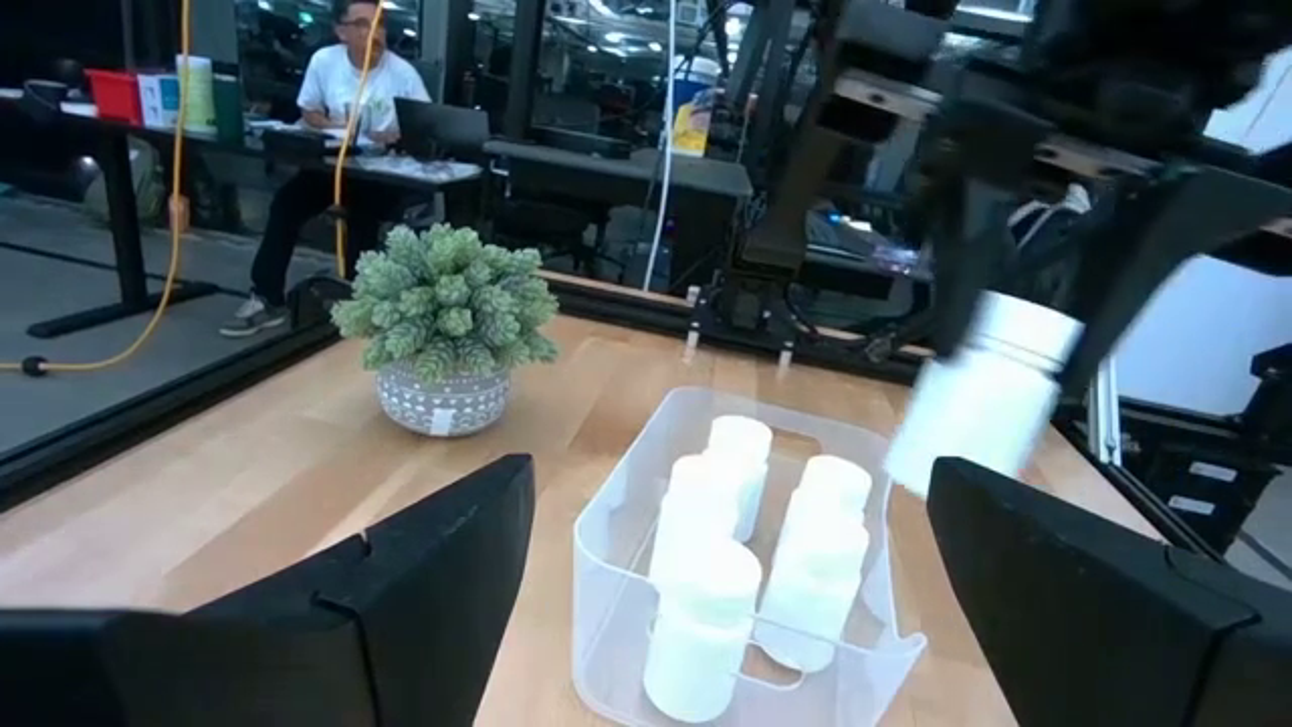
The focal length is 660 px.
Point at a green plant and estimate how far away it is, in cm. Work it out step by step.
Location: (451, 305)
Endpoints: (333, 309), (553, 297)
Span in the image = √((553 − 333)² + (309 − 297)²) = 220 px
True span ≈ 14.6 cm
Depth = focal length × true span ÷ span in the image = 660 × 14.6 ÷ 220 = 43.8 cm
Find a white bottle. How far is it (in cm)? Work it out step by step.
Location: (701, 629)
Endpoints: (656, 619), (747, 639)
Span in the image = √((747 − 656)² + (639 − 619)²) = 93 px
True span ≈ 3.6 cm
Depth = focal length × true span ÷ span in the image = 660 × 3.6 ÷ 93 = 25.5 cm
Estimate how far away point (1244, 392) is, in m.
0.769
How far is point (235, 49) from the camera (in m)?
2.499
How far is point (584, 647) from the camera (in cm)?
26.9
